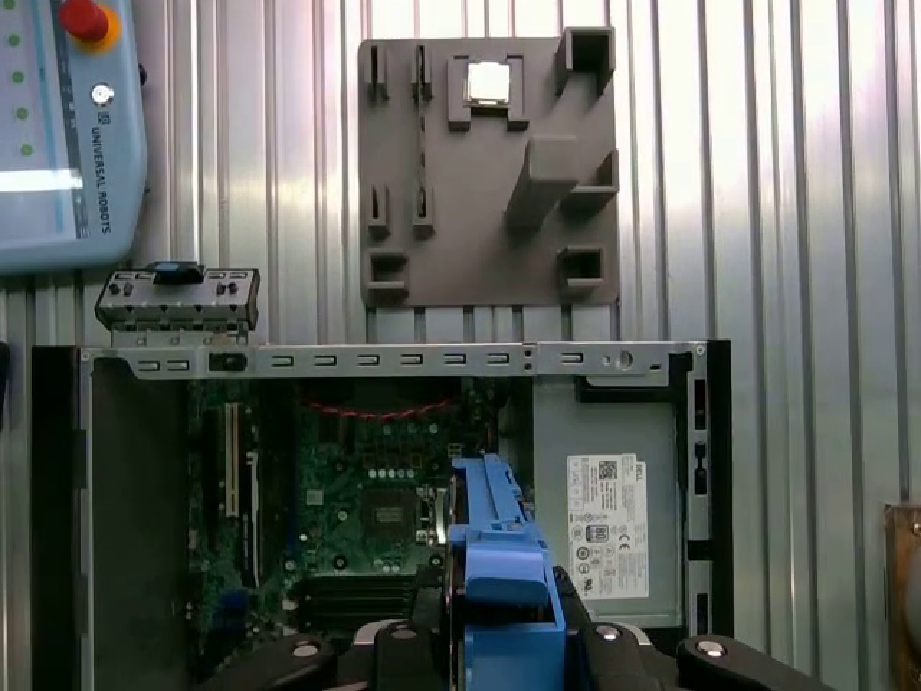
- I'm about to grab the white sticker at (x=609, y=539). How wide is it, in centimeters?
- 4.2 centimeters
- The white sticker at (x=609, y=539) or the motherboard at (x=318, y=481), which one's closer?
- the white sticker
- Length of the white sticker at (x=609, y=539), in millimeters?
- 77 millimeters
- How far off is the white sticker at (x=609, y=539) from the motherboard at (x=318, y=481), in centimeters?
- 23.5 centimeters
